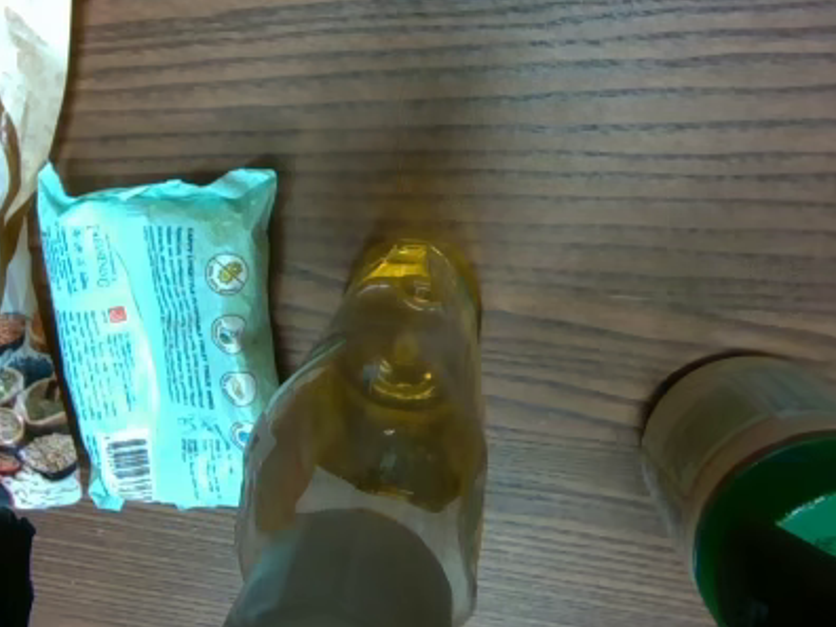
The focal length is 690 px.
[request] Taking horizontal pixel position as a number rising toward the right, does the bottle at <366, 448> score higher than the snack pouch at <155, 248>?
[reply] yes
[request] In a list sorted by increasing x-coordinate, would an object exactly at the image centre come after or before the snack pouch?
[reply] after
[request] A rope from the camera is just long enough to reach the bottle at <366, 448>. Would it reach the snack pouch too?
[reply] no
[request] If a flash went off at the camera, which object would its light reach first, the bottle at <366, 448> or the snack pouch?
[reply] the bottle
